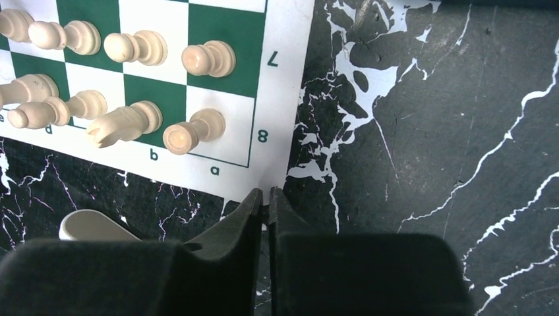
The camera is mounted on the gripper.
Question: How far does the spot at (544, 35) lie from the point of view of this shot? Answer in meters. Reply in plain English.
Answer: The spot at (544, 35) lies at roughly 0.104 m from the camera.

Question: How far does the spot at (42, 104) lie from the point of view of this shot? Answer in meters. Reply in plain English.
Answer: The spot at (42, 104) lies at roughly 0.129 m from the camera.

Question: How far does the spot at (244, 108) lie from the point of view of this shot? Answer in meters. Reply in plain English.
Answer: The spot at (244, 108) lies at roughly 0.140 m from the camera.

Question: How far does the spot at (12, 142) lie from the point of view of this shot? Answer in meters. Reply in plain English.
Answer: The spot at (12, 142) lies at roughly 0.189 m from the camera.

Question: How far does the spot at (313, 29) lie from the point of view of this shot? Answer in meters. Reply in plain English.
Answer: The spot at (313, 29) lies at roughly 0.121 m from the camera.

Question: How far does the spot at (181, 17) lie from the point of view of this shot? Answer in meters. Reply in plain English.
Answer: The spot at (181, 17) lies at roughly 0.131 m from the camera.

